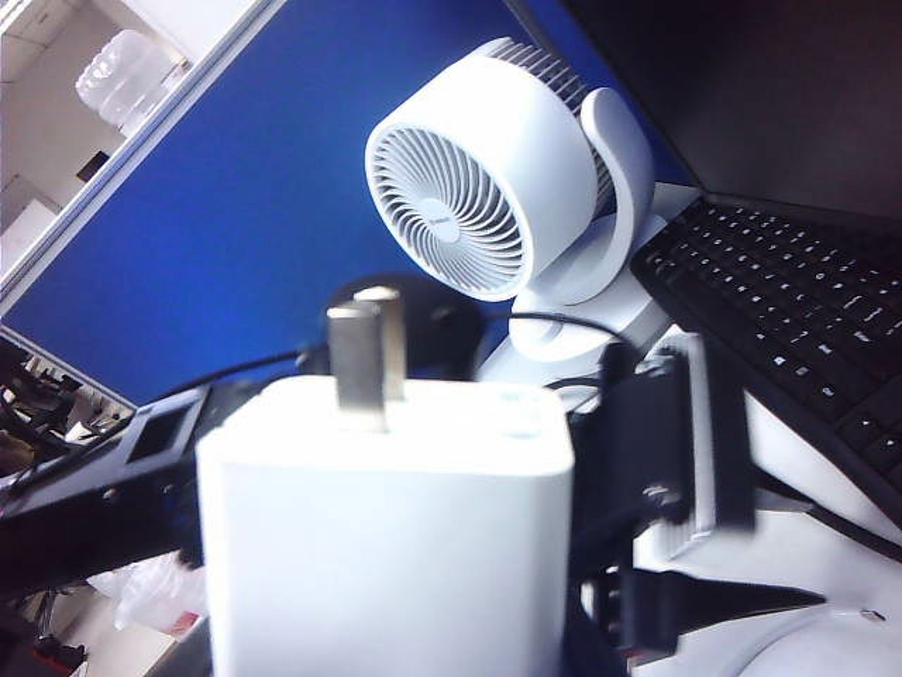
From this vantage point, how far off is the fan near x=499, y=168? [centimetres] The distance from the camera to the fan near x=499, y=168 is 48 cm.
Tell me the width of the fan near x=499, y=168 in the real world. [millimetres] From the image, the width of the fan near x=499, y=168 is estimated at 248 mm.
